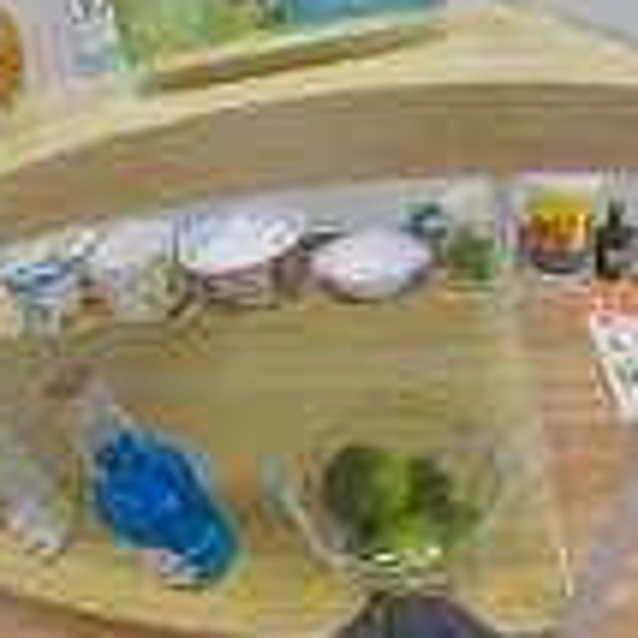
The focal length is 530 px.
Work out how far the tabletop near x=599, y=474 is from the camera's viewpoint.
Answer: 35.2 cm
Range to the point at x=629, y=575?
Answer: 28.1 cm
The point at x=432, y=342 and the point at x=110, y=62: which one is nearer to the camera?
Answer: the point at x=110, y=62
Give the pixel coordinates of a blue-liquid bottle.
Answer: x=158, y=497
